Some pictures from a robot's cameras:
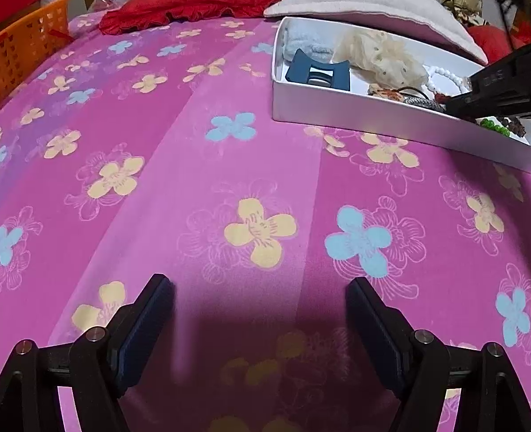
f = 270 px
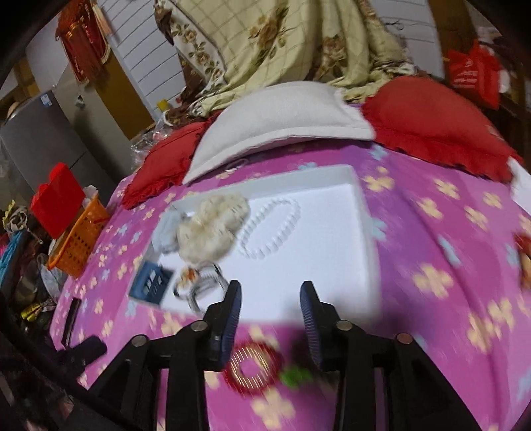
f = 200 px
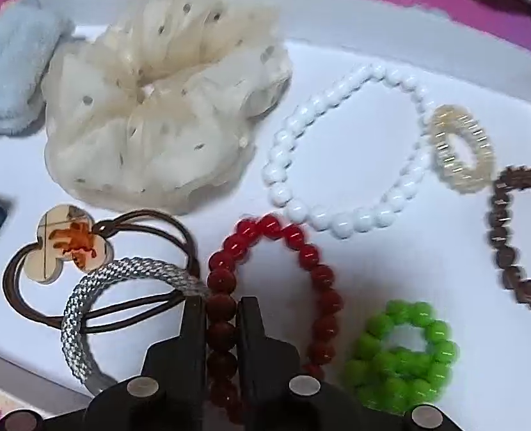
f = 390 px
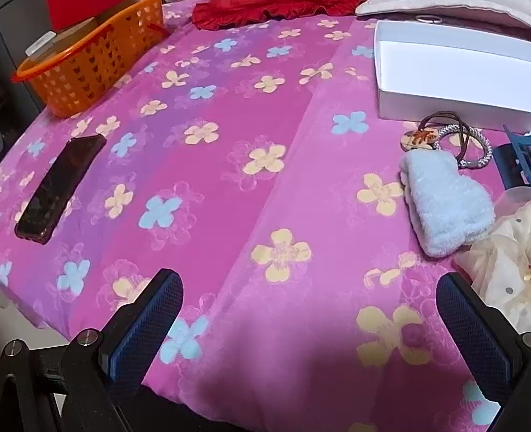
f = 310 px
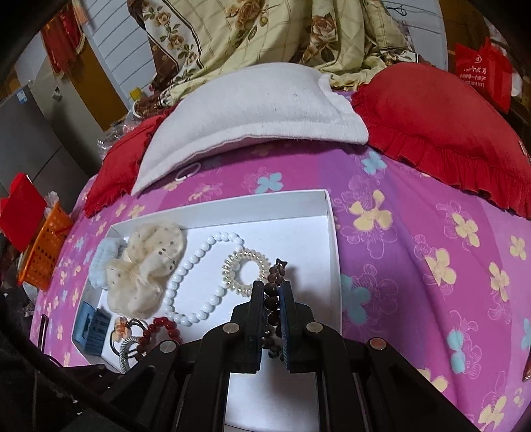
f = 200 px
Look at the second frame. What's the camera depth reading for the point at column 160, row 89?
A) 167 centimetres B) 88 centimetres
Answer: B)
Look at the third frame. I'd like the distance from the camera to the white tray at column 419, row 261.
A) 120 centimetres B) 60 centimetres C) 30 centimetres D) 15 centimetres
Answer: D)
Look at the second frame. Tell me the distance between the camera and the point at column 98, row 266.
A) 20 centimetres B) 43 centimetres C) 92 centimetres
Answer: B)
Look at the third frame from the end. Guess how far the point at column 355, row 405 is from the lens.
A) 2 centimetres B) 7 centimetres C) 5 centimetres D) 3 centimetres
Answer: B)
